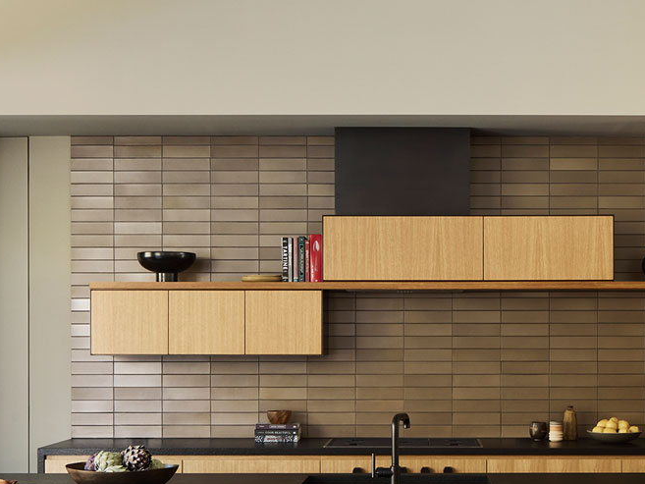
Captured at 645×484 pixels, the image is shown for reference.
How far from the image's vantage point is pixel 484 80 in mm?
5712

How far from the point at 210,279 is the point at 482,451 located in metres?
1.75

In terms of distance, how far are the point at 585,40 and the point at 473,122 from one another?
68 cm

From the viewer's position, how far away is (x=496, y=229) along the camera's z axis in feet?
19.3

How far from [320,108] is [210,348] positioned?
138cm

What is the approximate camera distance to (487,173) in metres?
6.24

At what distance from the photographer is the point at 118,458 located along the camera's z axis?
3734 millimetres

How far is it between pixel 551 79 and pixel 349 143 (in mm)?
1076

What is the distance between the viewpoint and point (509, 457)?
18.6ft

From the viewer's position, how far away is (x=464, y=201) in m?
6.00

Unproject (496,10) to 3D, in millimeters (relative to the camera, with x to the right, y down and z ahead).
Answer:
(872, -1168, 5740)

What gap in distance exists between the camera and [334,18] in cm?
571

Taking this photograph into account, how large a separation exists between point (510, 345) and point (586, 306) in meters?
0.47

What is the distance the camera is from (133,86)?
5.61m

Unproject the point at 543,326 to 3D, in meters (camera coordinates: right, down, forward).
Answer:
(1.22, 0.47, 6.27)

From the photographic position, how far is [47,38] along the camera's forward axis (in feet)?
18.4

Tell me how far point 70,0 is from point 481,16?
6.84 ft

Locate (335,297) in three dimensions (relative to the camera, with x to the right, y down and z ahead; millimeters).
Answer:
(68, 315, 6234)
